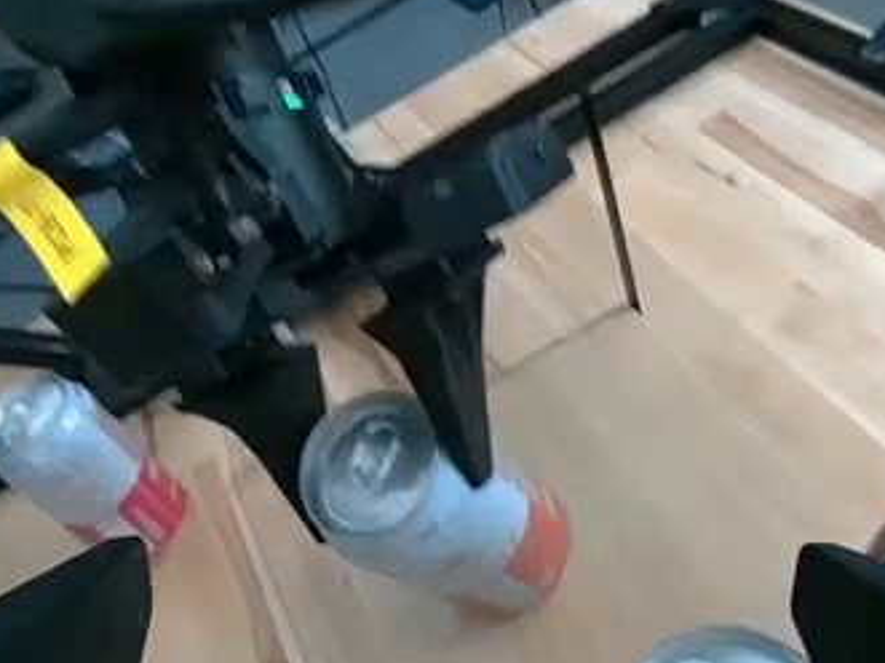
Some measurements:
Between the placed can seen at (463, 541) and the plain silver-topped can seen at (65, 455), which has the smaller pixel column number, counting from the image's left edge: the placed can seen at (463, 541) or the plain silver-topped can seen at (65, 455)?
the plain silver-topped can
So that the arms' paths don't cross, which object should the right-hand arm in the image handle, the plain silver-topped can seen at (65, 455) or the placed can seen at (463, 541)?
the placed can
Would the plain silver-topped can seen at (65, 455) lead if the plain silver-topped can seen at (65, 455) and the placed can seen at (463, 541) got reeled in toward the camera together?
no
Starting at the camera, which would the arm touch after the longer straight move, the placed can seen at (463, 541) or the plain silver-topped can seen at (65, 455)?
the plain silver-topped can
